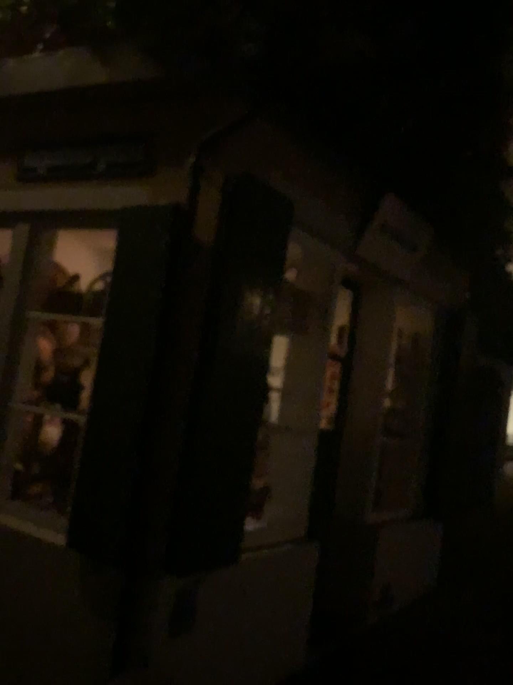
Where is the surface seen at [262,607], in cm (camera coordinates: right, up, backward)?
(3, -136, -291)

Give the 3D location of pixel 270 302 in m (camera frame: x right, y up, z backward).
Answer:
(0.07, 0.15, -2.68)

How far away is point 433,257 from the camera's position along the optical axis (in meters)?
4.31

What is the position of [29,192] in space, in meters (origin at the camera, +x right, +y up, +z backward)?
(-1.20, 0.75, -3.07)

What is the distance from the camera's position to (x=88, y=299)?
3.00 meters

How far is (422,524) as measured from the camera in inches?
175

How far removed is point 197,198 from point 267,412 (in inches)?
56.5

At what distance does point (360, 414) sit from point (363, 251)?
118 cm

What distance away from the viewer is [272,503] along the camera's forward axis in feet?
11.3

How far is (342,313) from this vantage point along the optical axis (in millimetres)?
3867

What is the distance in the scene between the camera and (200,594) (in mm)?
2539

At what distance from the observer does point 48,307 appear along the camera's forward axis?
3023 mm

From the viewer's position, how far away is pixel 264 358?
2676 mm

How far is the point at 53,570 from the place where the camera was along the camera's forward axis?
261 centimetres
